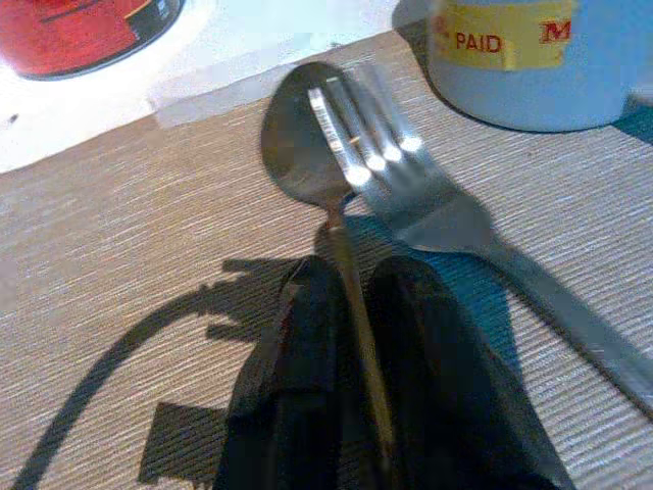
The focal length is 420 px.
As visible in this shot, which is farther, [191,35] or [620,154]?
[191,35]

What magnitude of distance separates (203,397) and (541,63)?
4.97 inches

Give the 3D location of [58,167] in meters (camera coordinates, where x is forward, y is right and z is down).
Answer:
(0.178, -0.116, -0.033)

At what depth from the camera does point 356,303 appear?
0.099 metres

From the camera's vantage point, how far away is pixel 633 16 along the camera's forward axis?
0.322 feet

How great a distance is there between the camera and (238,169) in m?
0.149

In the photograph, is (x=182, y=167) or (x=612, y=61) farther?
(x=182, y=167)

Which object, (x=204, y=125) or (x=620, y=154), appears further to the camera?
(x=204, y=125)

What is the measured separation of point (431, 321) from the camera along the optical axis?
0.235ft

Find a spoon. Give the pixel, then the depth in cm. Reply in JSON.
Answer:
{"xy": [306, 143], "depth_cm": 14.1}

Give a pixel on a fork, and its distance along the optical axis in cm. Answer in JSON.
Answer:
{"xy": [429, 193], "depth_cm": 12.5}

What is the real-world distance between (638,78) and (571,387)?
0.284 ft

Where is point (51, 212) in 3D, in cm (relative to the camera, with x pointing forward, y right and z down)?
(15.9, -10.7, -1.2)

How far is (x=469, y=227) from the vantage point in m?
0.115

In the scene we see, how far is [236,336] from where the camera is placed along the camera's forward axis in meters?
0.111

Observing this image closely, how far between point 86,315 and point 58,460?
0.041 meters

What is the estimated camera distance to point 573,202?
0.113m

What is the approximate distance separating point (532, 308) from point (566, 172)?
0.154 ft

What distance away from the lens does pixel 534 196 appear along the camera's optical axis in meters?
0.117
